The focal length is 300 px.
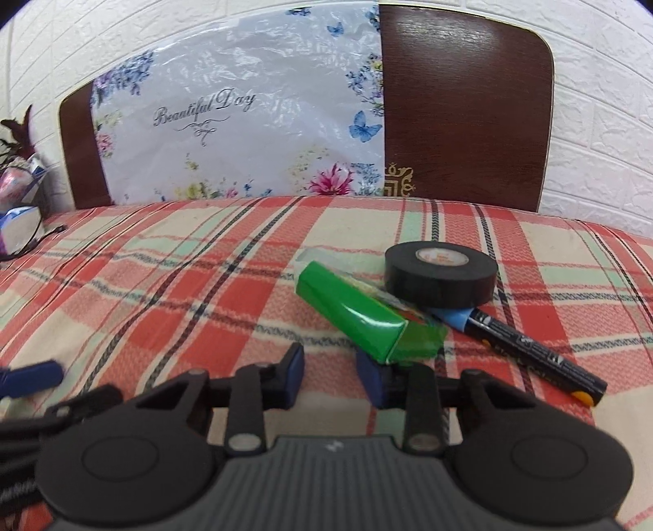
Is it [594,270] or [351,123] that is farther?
[351,123]

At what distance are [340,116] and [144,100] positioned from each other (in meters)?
0.296

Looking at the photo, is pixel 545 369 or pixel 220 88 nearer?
pixel 545 369

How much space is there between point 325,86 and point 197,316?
0.914 ft

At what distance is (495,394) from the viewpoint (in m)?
0.076

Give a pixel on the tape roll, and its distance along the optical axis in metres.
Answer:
(441, 280), 0.159 metres

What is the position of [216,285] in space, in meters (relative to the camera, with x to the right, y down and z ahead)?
(-0.085, 0.003, 0.209)

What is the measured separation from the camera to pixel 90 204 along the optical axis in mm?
452

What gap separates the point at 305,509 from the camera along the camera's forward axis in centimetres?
3.9

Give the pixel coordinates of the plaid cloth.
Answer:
(204,286)

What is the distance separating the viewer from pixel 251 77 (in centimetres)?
29.7

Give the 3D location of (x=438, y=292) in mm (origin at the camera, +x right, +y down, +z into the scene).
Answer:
(58, 6, 162)

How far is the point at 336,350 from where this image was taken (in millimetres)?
162

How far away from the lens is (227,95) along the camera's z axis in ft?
1.025

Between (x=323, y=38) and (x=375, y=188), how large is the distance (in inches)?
7.69

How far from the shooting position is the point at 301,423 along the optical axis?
0.126 metres

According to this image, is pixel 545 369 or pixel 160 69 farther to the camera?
pixel 160 69

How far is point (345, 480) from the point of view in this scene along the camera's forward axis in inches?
1.79
